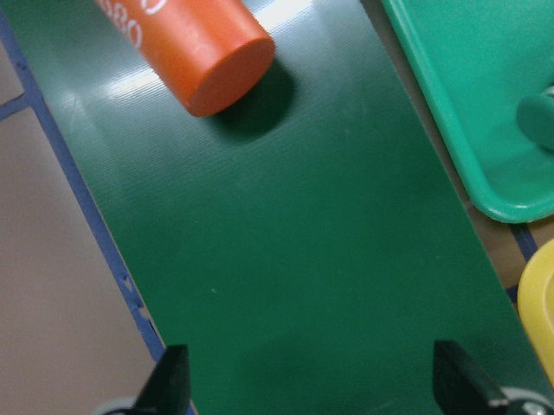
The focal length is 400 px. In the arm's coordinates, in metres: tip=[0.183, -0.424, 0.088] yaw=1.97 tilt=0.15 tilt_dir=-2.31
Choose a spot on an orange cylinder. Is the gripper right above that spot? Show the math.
Orange cylinder: at (209, 49)
Going straight down, the gripper lands at: (308, 334)
Offset right in the image ≈ -0.033 m
Offset up in the image ≈ 0.114 m
Image right, in the arm's axes = (cos(yaw), sin(yaw)) = (cos(1.97), sin(1.97)) = (-0.389, 0.921)
Image up, in the arm's axes = (-sin(yaw), cos(yaw)) = (-0.921, -0.389)
Move = offset right × image right + offset up × image up = -0.033 × (-0.389, 0.921) + 0.114 × (-0.921, -0.389) = (-0.092, -0.075) m
Target = tip + move = (0.183, -0.424) + (-0.092, -0.075) = (0.091, -0.499) m
Length of the move = √((-0.092)² + (-0.075)²) = 0.119 m
Lined up (within 0.02 m)? 0.119 ≥ 0.02, so no
